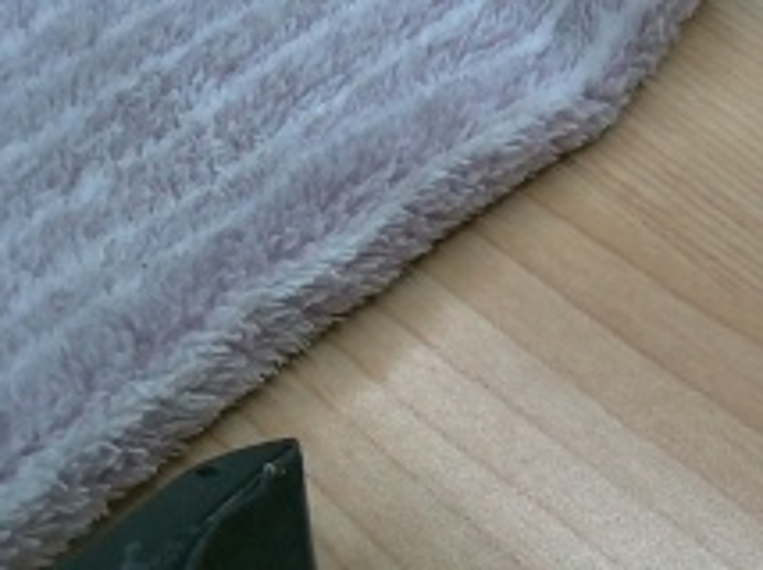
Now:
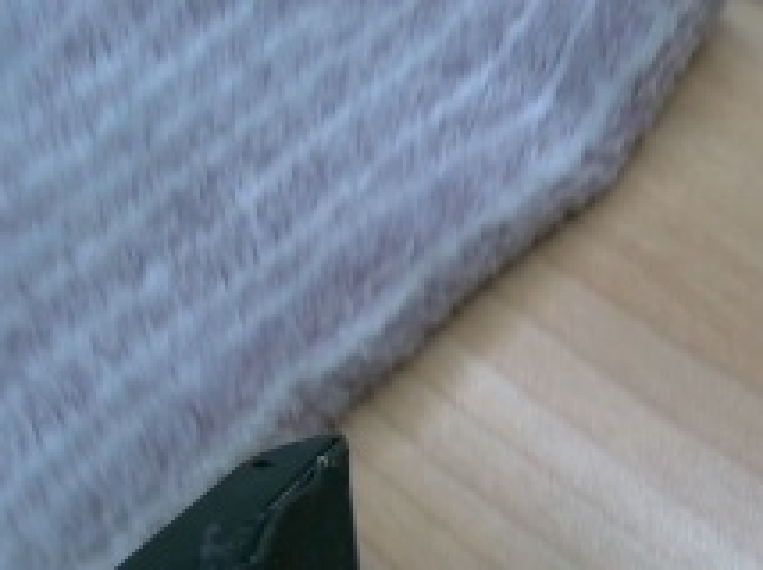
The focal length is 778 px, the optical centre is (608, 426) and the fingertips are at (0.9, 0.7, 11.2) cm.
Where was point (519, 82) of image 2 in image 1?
[515, 12]
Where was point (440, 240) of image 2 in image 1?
[425, 163]
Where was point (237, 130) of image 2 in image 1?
[197, 37]
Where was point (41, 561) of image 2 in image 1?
out of view
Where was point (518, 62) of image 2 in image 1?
out of view
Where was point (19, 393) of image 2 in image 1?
out of view
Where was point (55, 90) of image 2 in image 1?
out of view
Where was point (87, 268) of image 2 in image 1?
[10, 172]
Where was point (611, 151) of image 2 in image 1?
[613, 89]
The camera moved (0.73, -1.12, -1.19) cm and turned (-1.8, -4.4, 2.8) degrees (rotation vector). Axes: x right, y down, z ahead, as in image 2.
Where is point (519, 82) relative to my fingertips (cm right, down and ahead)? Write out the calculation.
In image 1: (515, 12)
Lens distortion: small
Corrected for the turn = (515, 12) rotated by (1.8, 4.4, -2.8) degrees = (553, -13)
Shift in y = -13 - 82 = -95 px
Pixels from centre = -13 - 426 = -439 px
Depth = (focal length · move down - pixels from centre · move ahead) / shift = (778 · (-1.12) - (-439) · (-1.19)) / (-95) = (-871.36 - 522.41) / (-95) = -1393.77 / (-95) = 14.7 cm
Right of the camera = (x - centre x) · depth / focal length = (519 - 608) · 14.7 / 778 = -1.7 cm
Down from the camera = (y - centre y) · depth / focal length = (82 - 426) · 14.7 / 778 = -6.5 cm
Offset = (right, down, depth) - fingertips = (-1.7, -6.5, 14.7) - (0.9, 0.7, 11.2) = (-2.6, -7.2, 3.5) cm
Between the fingers? no
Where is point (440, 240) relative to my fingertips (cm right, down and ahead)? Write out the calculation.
In image 1: (425, 163)
Lens distortion: small
Corrected for the turn = (425, 163) rotated by (1.8, 4.4, -2.8) degrees = (472, 148)
Shift in y = 148 - 240 = -92 px
Pixels from centre = 148 - 426 = -278 px
Depth = (focal length · move down - pixels from centre · move ahead) / shift = (778 · (-1.12) - (-278) · (-1.19)) / (-92) = (-871.36 - 330.82) / (-92) = -1202.18 / (-92) = 13.1 cm
Right of the camera = (x - centre x) · depth / focal length = (440 - 608) · 13.1 / 778 = -2.8 cm
Down from the camera = (y - centre y) · depth / focal length = (240 - 426) · 13.1 / 778 = -3.1 cm
Offset = (right, down, depth) - fingertips = (-2.8, -3.1, 13.1) - (0.9, 0.7, 11.2) = (-3.7, -3.8, 1.9) cm
Between the fingers? no
